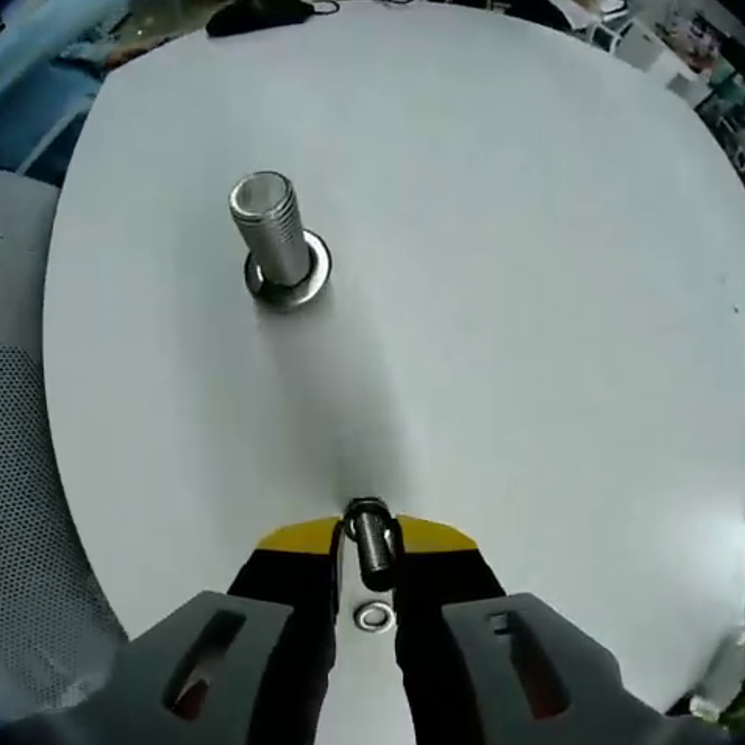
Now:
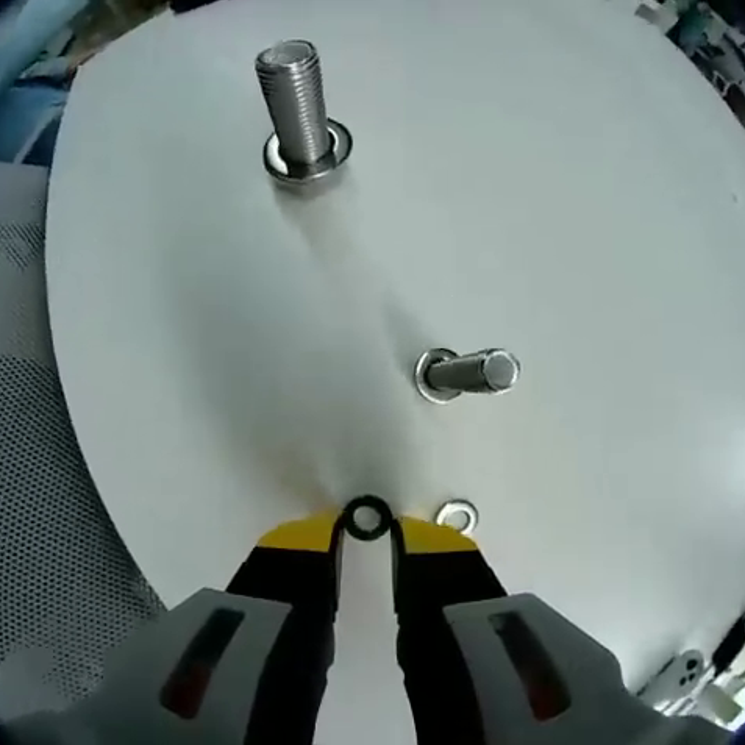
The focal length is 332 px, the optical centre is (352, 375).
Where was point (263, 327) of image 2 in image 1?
[227, 433]
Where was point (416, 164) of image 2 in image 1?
[395, 288]
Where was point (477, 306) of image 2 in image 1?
[423, 445]
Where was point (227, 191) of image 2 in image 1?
[211, 286]
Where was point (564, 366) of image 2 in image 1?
[499, 502]
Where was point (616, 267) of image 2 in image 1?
[580, 405]
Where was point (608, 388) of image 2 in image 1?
[542, 521]
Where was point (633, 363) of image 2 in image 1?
[575, 497]
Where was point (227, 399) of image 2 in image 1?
[191, 487]
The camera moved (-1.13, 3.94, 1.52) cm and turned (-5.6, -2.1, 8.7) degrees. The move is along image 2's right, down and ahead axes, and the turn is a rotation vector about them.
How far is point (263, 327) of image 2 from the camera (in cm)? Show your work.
In image 1: (227, 433)
Lens distortion: too large to triangulate
Depth ≈ 12.8 cm
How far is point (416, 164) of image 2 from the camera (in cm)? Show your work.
In image 1: (395, 288)
Lens distortion: too large to triangulate
Depth ≈ 12.9 cm
